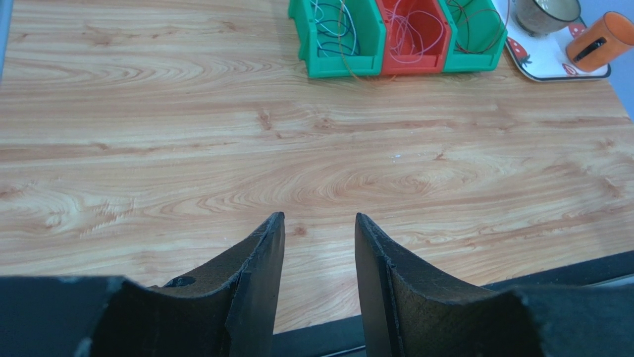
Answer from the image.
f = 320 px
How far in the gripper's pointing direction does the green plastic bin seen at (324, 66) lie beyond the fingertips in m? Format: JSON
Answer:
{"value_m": 0.36}
